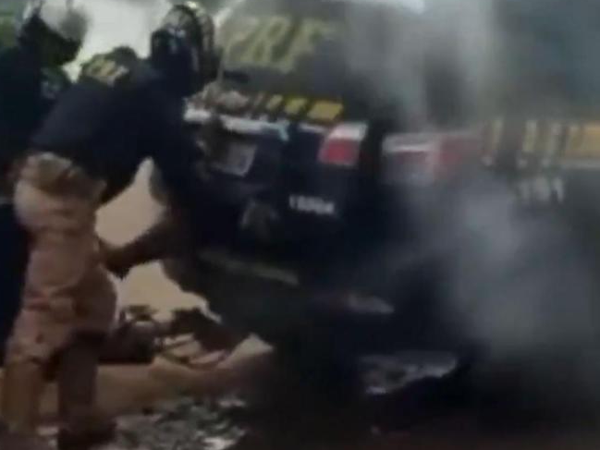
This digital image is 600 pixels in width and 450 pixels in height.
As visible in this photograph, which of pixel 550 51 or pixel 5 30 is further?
pixel 5 30

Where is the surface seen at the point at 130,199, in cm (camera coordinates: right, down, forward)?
(-107, -16, 1326)

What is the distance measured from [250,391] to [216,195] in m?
1.06

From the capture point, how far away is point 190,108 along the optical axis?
8569mm

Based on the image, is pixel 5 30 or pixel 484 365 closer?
pixel 484 365

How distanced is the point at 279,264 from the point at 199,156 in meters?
0.59

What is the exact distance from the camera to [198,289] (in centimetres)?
846

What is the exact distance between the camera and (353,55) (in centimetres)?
790

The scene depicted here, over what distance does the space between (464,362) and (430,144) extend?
3.06 ft

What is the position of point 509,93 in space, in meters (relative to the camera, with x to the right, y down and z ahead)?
(0.79, -0.49, 7.87)

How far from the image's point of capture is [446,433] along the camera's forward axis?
27.0 ft

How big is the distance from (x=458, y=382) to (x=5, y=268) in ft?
6.38

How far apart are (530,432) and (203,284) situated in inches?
55.9

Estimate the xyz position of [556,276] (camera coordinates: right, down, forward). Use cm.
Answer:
(97, 20, 796)

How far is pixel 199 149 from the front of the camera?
25.0ft

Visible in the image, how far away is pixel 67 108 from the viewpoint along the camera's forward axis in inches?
291

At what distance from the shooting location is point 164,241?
8.43 m

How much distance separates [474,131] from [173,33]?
1.17 m

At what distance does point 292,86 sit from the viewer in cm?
802

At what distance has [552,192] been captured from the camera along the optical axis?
787 cm

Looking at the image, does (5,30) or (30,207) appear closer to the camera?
(30,207)
